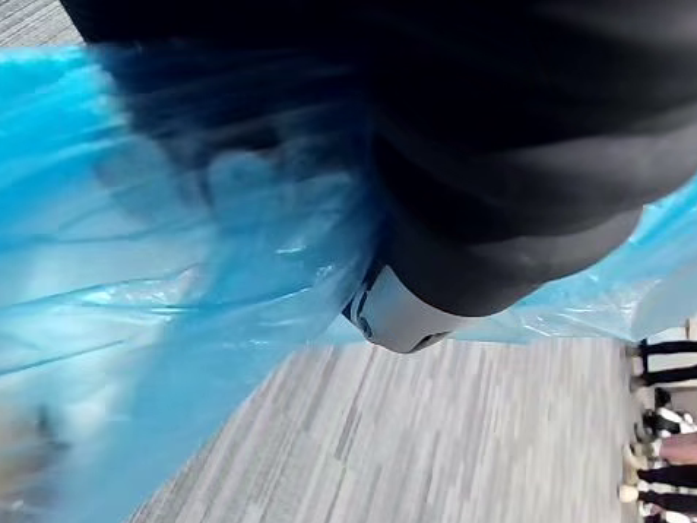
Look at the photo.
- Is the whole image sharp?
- No, parts are blurry
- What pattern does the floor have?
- Grey streaks or stripes
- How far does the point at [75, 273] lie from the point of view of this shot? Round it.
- 8 centimetres
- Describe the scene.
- Translucent blue plastic sheeting, like a bag, stretches across the view beside a large dark, rounded shape and a small grey part. Behind them is a grey streaked floor. People's legs and feet appear sideways at the right edge.
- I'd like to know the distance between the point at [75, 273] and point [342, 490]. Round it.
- 102 centimetres
